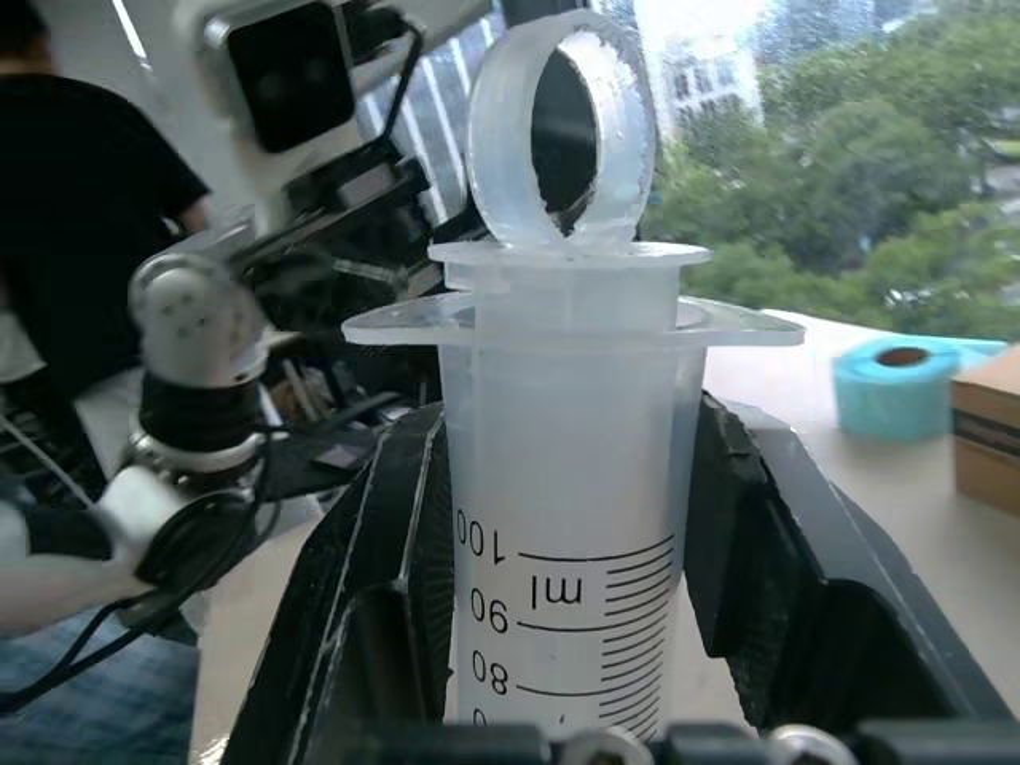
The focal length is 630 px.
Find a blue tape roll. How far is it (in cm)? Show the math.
Position in the image: (894, 388)
Edges: (913, 442), (921, 337)
Span in pixels = sqrt((921 - 913)**2 + (442 - 337)**2) = 105 px
Real span ~ 8.0 cm
Distance from the camera = focal length * real span / span in pixels = 630 * 8.0 / 105 = 48.0 cm
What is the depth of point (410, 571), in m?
0.061
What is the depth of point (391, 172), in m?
0.199
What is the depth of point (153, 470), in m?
0.322
